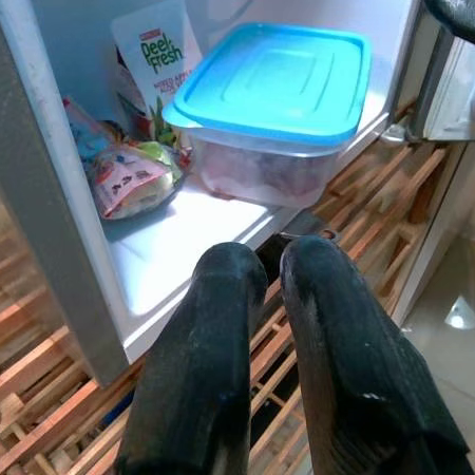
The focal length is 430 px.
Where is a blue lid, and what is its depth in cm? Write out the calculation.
Position in the image: (287, 83)
Endpoints: (194, 69), (365, 94)
Size in pixels = √((365 - 194)² + (94 - 69)²) = 173 px
Real size ≈ 13.1 cm
Distance = focal length × real size / size in pixels = 430 × 13.1 / 173 = 32.6 cm
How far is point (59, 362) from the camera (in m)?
0.284
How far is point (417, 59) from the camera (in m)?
0.418
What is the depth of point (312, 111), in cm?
29.8
